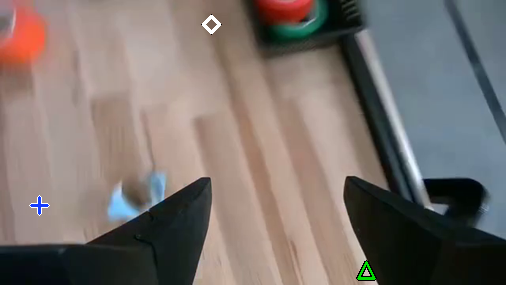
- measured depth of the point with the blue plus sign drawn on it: 0.232 m
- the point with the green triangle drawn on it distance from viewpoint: 0.270 m
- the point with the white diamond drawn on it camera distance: 0.287 m
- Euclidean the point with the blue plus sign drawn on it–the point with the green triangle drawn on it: 0.330 m
